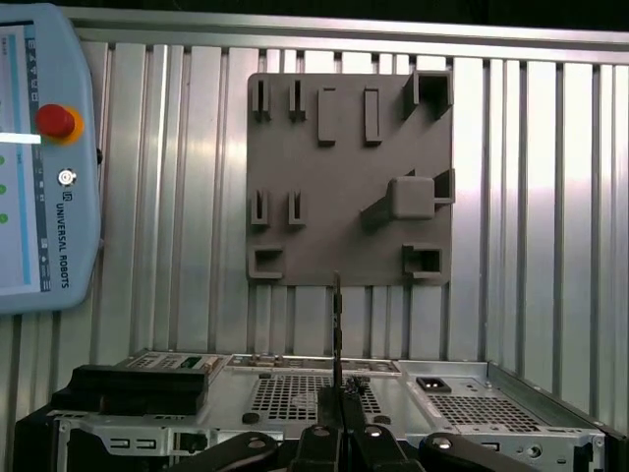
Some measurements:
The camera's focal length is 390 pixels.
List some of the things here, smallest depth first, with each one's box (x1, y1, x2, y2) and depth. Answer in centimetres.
- silver metal computer chassis: [52, 352, 604, 472], 27.7 cm
- gray plastic fixture board: [247, 71, 455, 285], 39.5 cm

